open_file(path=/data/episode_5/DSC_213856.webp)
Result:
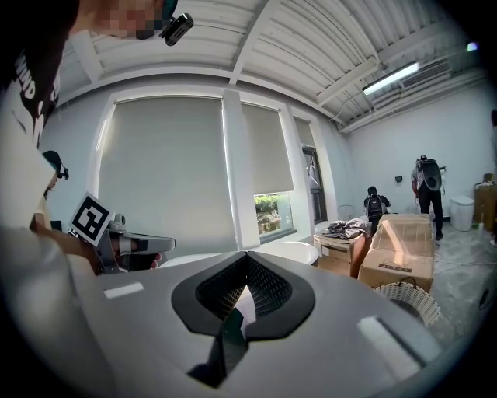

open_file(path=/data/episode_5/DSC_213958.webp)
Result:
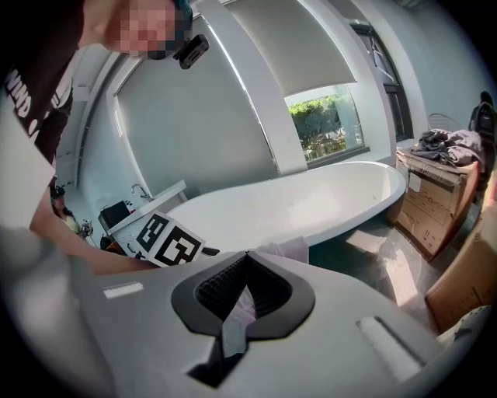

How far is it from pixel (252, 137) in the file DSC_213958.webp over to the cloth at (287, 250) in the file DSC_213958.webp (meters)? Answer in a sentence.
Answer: I get 0.91 meters.
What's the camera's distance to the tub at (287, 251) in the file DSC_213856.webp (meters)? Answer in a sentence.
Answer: Its depth is about 1.18 meters.
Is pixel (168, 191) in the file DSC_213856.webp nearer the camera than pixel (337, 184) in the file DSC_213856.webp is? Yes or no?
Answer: Yes.
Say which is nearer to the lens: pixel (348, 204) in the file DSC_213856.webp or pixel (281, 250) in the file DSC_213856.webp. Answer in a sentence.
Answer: Pixel (281, 250) in the file DSC_213856.webp sits closer.
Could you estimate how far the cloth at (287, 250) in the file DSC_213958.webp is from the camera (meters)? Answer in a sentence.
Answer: It's about 0.25 meters away.
